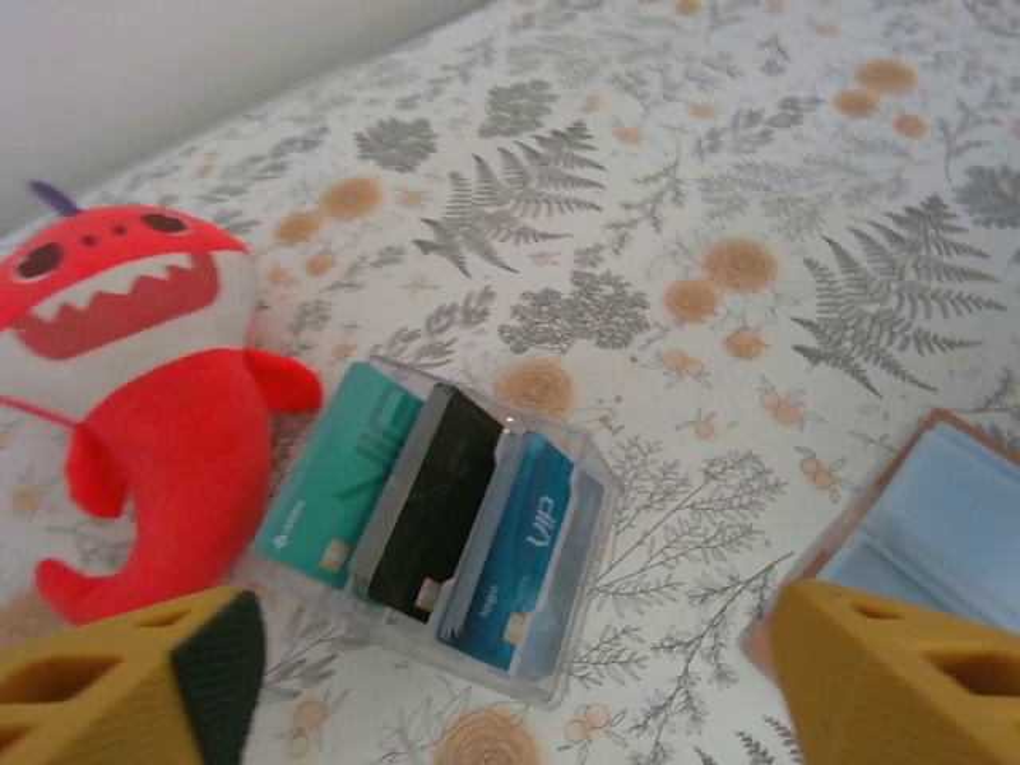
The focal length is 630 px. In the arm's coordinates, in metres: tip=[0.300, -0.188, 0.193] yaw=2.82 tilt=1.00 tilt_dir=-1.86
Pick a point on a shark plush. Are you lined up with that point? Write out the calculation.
Shark plush: pixel (136, 383)
Going straight down, the gripper lands at: (547, 712)
Error right in the picture ~ -0.168 m
Error up in the picture ~ 0.121 m
Picture right, in the arm's axes = (cos(yaw), sin(yaw)) = (cos(2.82), sin(2.82)) = (-0.949, 0.316)
Picture up, in the arm's axes = (-sin(yaw), cos(yaw)) = (-0.316, -0.949)
Move = error right * picture right + error up * picture up = -0.168 * (-0.949, 0.316) + 0.121 * (-0.316, -0.949) = (0.121, -0.168) m
Target = tip + move = (0.300, -0.188) + (0.121, -0.168) = (0.421, -0.356) m
Length of the move = sqrt(0.121**2 + (-0.168)**2) = 0.207 m
Lined up (within 0.02 m)? 0.207 >= 0.02, so no
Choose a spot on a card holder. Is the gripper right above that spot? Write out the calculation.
Card holder: pixel (933, 525)
Going straight down, the gripper lands at: (547, 712)
Error right in the picture ~ 0.170 m
Error up in the picture ~ 0.068 m
Picture right, in the arm's axes = (cos(yaw), sin(yaw)) = (cos(2.82), sin(2.82)) = (-0.949, 0.316)
Picture up, in the arm's axes = (-sin(yaw), cos(yaw)) = (-0.316, -0.949)
Move = error right * picture right + error up * picture up = 0.170 * (-0.949, 0.316) + 0.068 * (-0.316, -0.949) = (-0.183, -0.011) m
Target = tip + move = (0.300, -0.188) + (-0.183, -0.011) = (0.117, -0.199) m
Length of the move = sqrt((-0.183)**2 + (-0.011)**2) = 0.183 m
Lined up (within 0.02 m)? 0.183 >= 0.02, so no
